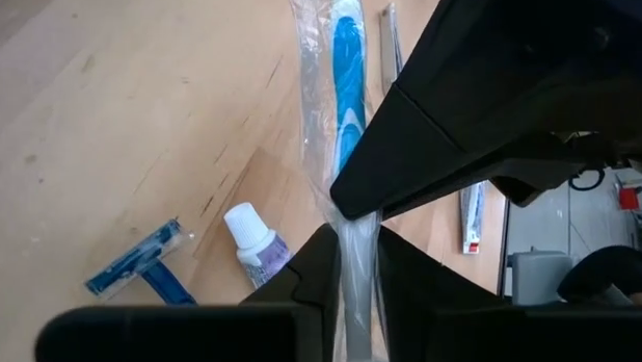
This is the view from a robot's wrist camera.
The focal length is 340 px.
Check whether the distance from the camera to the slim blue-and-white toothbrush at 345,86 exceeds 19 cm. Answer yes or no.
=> no
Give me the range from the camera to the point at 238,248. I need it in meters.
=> 0.174 m
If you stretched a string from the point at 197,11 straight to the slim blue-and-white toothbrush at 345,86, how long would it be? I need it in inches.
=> 4.8 in
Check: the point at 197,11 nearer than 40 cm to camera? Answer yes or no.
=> yes
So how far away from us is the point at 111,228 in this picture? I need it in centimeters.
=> 14.6 cm
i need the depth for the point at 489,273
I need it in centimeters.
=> 37.8 cm
